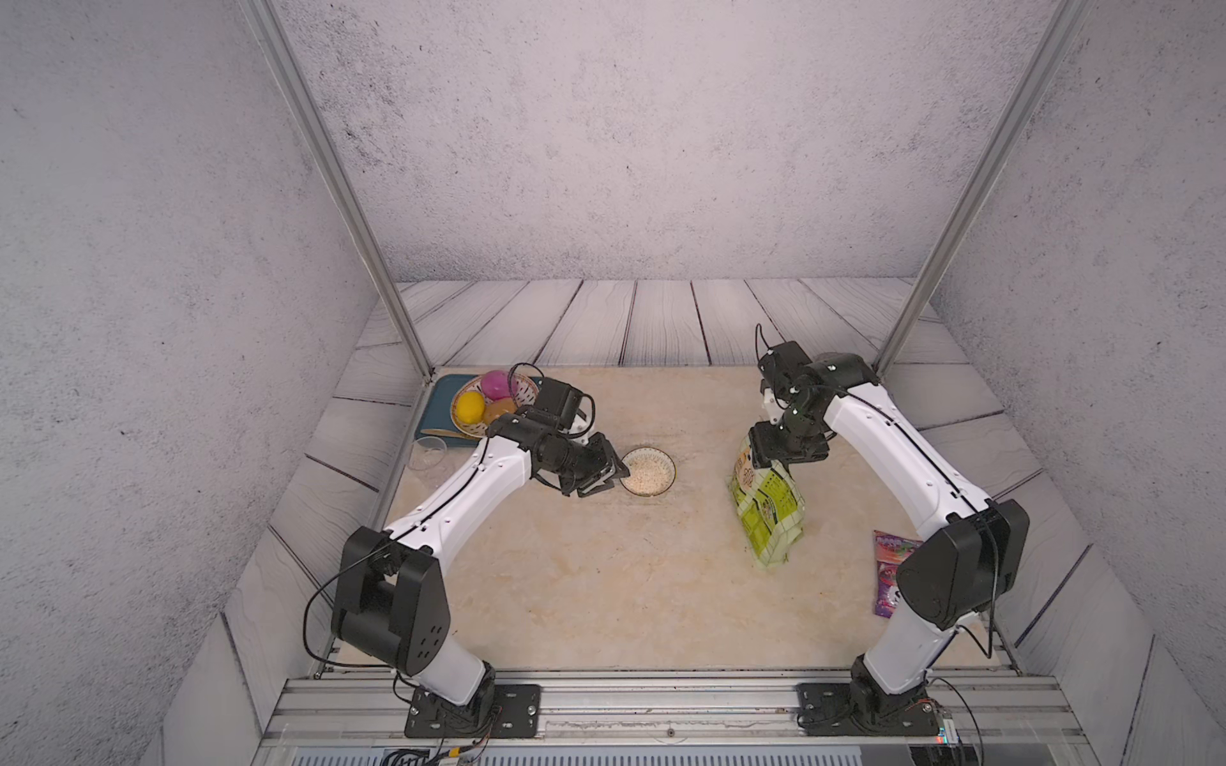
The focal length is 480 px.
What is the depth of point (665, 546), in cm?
92.8
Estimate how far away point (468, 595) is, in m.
0.87
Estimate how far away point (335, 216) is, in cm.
91.9
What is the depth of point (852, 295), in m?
1.11
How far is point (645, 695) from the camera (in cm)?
77.7
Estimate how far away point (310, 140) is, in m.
0.82
